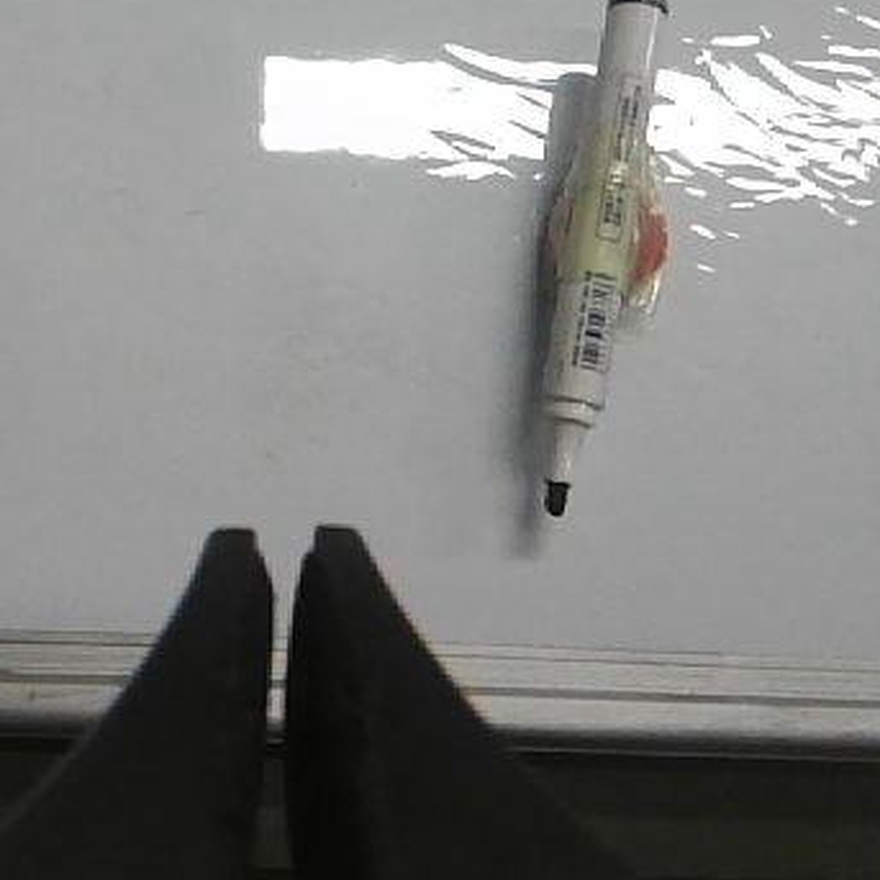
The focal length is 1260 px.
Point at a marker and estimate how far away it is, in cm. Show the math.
Position in the image: (591, 221)
Opposite edges: (550, 240), (632, 251)
Size in pixels = √((632 - 550)² + (251 - 240)²) = 83 px
True size ≈ 2.0 cm
Depth = focal length · true size / size in pixels = 1260 · 2.0 / 83 = 30.4 cm
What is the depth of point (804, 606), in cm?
30.4
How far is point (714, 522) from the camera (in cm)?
30.8
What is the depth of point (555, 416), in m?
0.30
